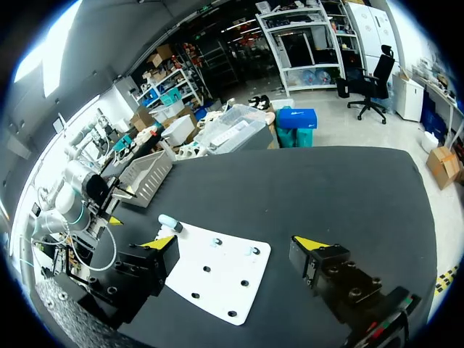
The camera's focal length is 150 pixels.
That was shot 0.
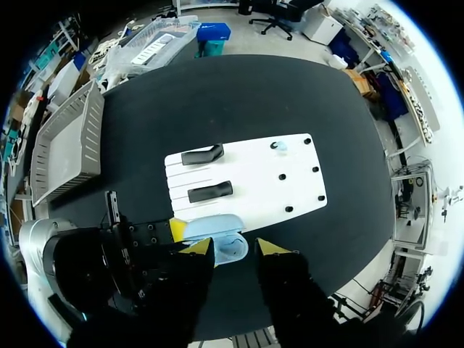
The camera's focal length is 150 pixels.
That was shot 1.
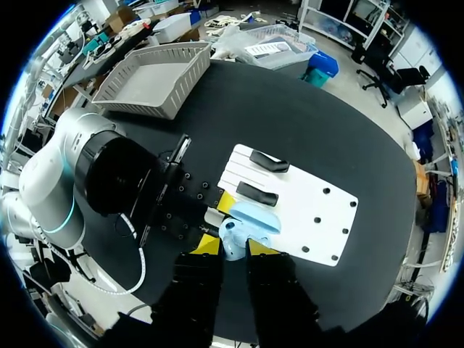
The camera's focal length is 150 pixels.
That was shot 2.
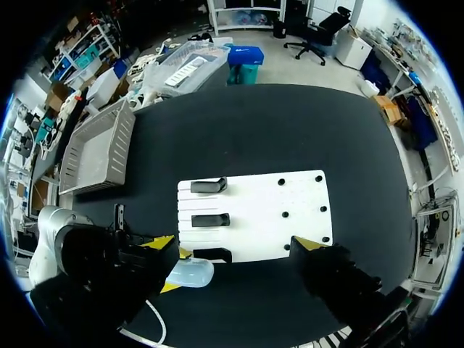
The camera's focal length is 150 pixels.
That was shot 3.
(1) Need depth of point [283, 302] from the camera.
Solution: Roughly 225 mm.
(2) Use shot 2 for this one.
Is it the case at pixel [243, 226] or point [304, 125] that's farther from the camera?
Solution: Point [304, 125].
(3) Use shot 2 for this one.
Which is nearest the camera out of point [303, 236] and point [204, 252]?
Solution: Point [204, 252].
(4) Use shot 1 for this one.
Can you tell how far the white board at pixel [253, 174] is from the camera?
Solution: Roughly 267 mm.
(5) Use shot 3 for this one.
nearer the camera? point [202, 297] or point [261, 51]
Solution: Point [202, 297].
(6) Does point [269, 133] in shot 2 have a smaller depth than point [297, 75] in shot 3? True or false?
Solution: True.
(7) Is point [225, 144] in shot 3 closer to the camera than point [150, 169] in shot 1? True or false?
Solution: False.
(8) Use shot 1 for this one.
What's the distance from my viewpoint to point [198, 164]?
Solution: Roughly 257 mm.
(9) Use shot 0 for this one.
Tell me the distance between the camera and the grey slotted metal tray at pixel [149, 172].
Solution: Roughly 495 mm.
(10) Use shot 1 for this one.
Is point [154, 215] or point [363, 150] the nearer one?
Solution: Point [154, 215].
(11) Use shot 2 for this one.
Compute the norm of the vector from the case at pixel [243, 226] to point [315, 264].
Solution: Roughly 243 mm.
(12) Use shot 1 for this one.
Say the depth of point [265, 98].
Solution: Roughly 299 mm.
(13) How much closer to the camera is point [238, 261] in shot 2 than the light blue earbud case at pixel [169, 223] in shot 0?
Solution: 61 mm.
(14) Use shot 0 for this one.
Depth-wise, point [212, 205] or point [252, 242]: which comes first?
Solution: Point [252, 242].
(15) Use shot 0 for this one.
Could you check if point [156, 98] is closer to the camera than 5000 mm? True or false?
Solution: True.
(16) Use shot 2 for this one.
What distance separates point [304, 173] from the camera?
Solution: Roughly 276 mm.
